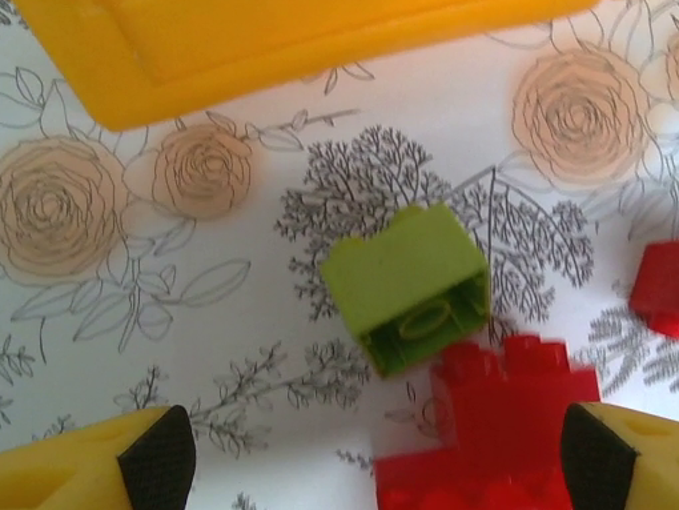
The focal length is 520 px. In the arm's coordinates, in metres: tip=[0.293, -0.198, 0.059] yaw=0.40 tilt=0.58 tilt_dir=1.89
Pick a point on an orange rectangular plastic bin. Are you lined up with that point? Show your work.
Orange rectangular plastic bin: at (165, 17)
Where the gripper would land: (367, 389)
Gap right in the picture ≈ -0.040 m
Gap up in the picture ≈ 0.079 m
Picture right, in the arm's axes = (cos(yaw), sin(yaw)) = (cos(0.40), sin(0.40)) = (0.921, 0.389)
Picture up, in the arm's axes = (-sin(yaw), cos(yaw)) = (-0.389, 0.921)
Move = gap right · picture right + gap up · picture up = -0.040 · (0.921, 0.389) + 0.079 · (-0.389, 0.921) = (-0.068, 0.057) m
New position = tip + move = (0.293, -0.198) + (-0.068, 0.057) = (0.225, -0.141) m
Length of the move = √((-0.068)² + 0.057²) = 0.089 m
Lined up (within 0.02 m)? 0.089 ≥ 0.02, so no
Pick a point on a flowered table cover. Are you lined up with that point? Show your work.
Flowered table cover: at (132, 270)
Where the gripper would land: (367, 389)
Gap right in the picture ≈ -0.063 m
Gap up in the picture ≈ 0.032 m
Picture right, in the arm's axes = (cos(yaw), sin(yaw)) = (cos(0.40), sin(0.40)) = (0.921, 0.389)
Picture up, in the arm's axes = (-sin(yaw), cos(yaw)) = (-0.389, 0.921)
Move = gap right · picture right + gap up · picture up = -0.063 · (0.921, 0.389) + 0.032 · (-0.389, 0.921) = (-0.070, 0.005) m
New position = tip + move = (0.293, -0.198) + (-0.070, 0.005) = (0.223, -0.193) m
Length of the move = √((-0.070)² + 0.005²) = 0.070 m
Lined up (within 0.02 m)? 0.070 ≥ 0.02, so no
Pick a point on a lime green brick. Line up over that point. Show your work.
Lime green brick: at (408, 285)
Where the gripper would land: (367, 389)
Gap right in the picture ≈ 0.008 m
Gap up in the picture ≈ 0.026 m
Picture right, in the arm's axes = (cos(yaw), sin(yaw)) = (cos(0.40), sin(0.40)) = (0.921, 0.389)
Picture up, in the arm's axes = (-sin(yaw), cos(yaw)) = (-0.389, 0.921)
Move = gap right · picture right + gap up · picture up = 0.008 · (0.921, 0.389) + 0.026 · (-0.389, 0.921) = (-0.003, 0.027) m
New position = tip + move = (0.293, -0.198) + (-0.003, 0.027) = (0.290, -0.171) m
Length of the move = √((-0.003)² + 0.027²) = 0.027 m
Lined up before moving (within 0.02 m)? 0.027 ≥ 0.02, so no
